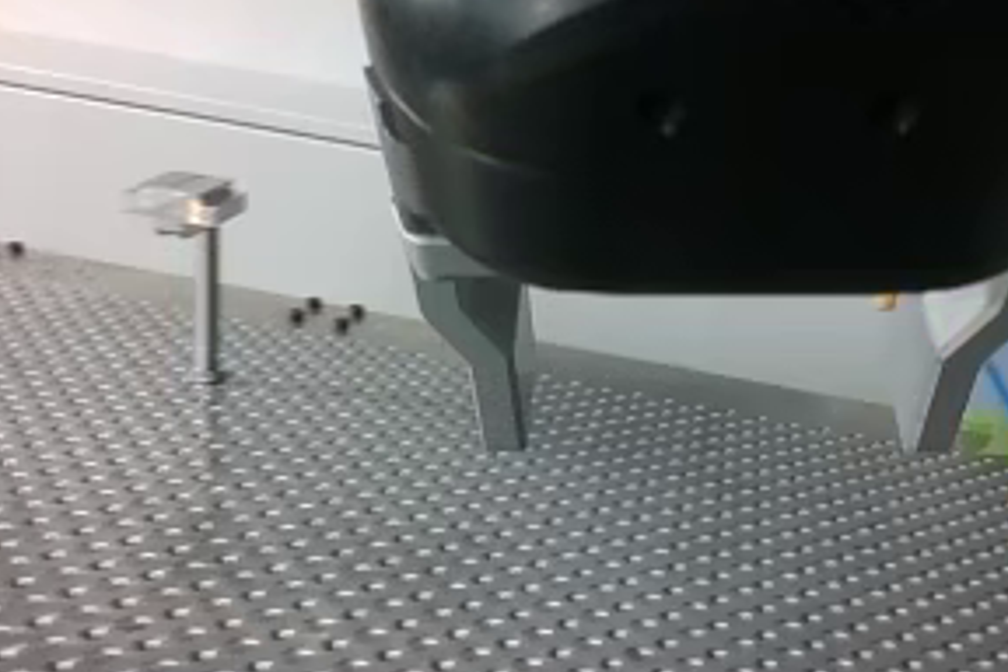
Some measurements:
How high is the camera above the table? 0.246 m
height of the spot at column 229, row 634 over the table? 0.000 m
